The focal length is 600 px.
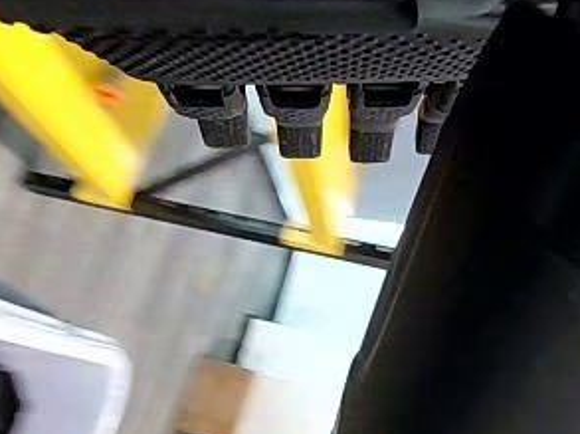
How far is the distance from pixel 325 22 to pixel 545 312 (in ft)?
0.115

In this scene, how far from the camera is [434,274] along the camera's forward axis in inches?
2.29

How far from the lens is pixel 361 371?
0.231ft

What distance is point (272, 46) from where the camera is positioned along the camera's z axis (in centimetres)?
8.1

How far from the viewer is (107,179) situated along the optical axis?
963 millimetres

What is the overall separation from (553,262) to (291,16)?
0.113 feet

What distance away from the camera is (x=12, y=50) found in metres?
0.725

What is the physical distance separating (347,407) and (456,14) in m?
0.047

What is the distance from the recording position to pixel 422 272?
6.0 centimetres

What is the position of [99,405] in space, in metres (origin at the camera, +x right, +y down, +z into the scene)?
(-0.183, 0.183, 0.602)

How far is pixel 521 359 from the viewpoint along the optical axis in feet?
0.176

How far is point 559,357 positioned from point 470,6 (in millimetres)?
34

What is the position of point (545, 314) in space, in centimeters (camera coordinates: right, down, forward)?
(2.3, 0.9, 5.2)

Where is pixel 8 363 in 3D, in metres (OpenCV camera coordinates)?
(-0.234, 0.123, 0.526)

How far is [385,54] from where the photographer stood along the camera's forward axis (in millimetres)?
82

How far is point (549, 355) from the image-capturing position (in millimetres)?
53
